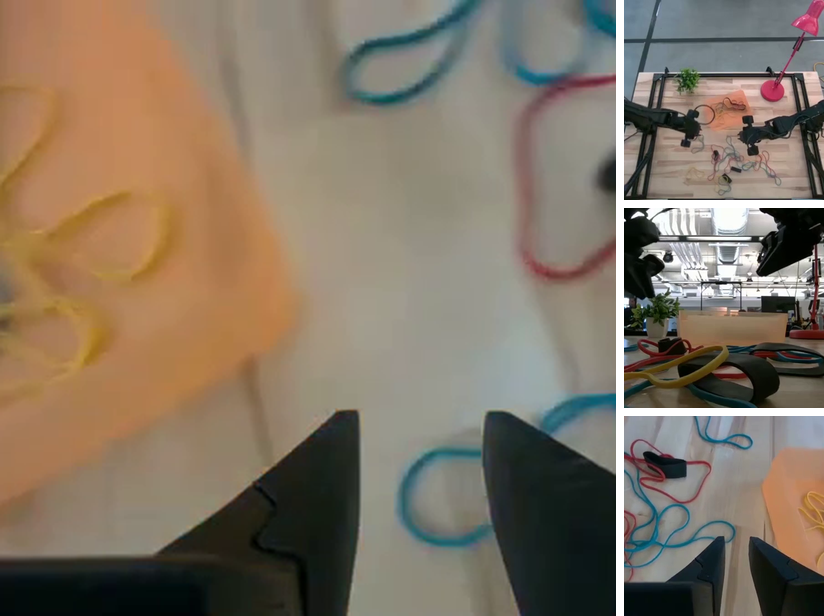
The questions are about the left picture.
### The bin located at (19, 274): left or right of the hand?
Left, as far as I can tell.

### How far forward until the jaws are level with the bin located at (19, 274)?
About 122 millimeters, forward only.

